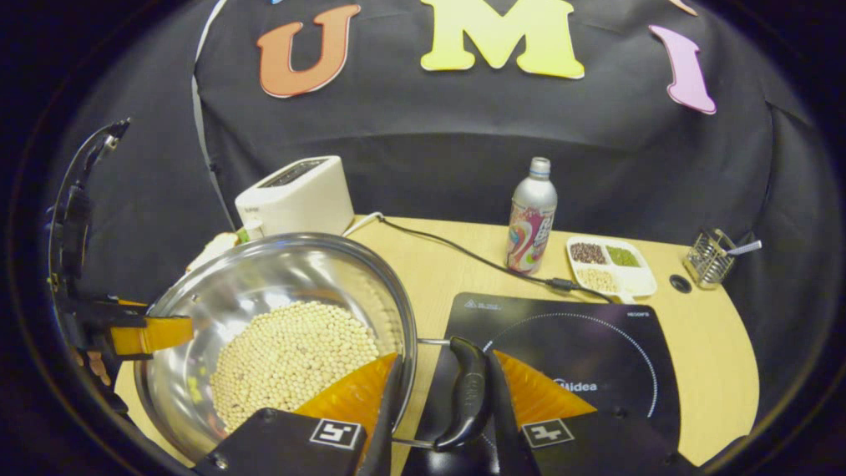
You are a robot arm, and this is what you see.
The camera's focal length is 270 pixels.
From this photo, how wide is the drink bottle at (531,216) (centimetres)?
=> 6.4 centimetres
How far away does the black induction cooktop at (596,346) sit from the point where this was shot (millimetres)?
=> 247 millimetres
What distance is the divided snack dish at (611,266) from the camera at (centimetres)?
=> 40.3 centimetres
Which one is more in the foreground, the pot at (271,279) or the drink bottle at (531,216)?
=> the pot
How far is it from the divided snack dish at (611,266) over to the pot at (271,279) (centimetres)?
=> 50.3 centimetres
